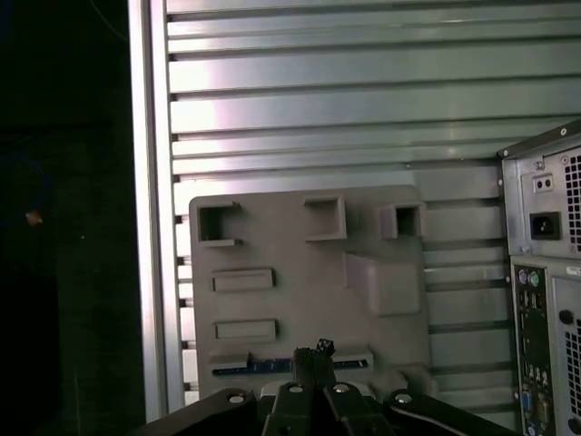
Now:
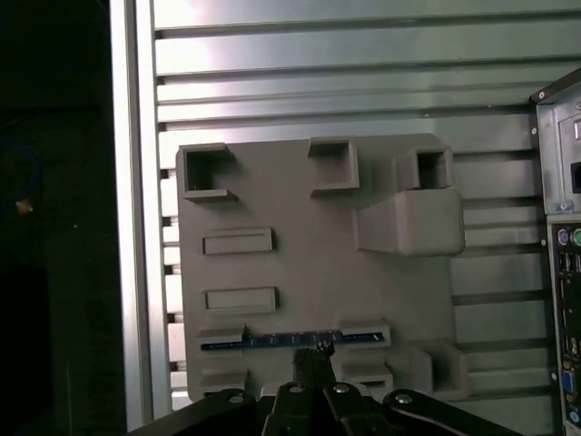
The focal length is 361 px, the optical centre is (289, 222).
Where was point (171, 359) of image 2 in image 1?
[185, 380]
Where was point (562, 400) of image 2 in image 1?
[522, 416]
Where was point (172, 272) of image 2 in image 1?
[185, 304]
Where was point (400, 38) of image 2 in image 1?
[385, 100]
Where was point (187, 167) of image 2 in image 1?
[200, 220]
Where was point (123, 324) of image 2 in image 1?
[144, 351]
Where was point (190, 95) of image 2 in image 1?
[201, 150]
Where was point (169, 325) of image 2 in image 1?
[183, 351]
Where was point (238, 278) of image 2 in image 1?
[243, 311]
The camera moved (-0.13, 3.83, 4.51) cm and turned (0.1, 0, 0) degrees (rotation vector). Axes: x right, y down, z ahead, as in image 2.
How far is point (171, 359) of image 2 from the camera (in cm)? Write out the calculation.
In image 1: (185, 380)
Lens distortion: small
Without the rotation = (185, 380) rotated by (-0.1, 0, 0) degrees = (185, 381)
Disparity in y = 381 - 359 = 22 px
Pixels from centre = 381 - 222 = 159 px
Depth = (focal length * move down - pixels from centre * move ahead) / disparity = (361 * 3.83 - 159 * 4.51) / 22 = (1382.63 - 717.09) / 22 = 665.54 / 22 = 30.3 cm
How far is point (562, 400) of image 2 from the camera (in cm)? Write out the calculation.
In image 1: (522, 416)
Lens distortion: small
Without the rotation = (522, 416) rotated by (-0.1, 0, 0) degrees = (522, 417)
Disparity in x = 522 - 562 = -40 px
Pixels from centre = 522 - 289 = 233 px
Depth = (focal length * move right - pixels from centre * move ahead) / disparity = (361 * (-0.13) - 233 * 4.51) / (-40) = (-46.93 - 1050.83) / (-40) = -1097.76 / (-40) = 27.4 cm
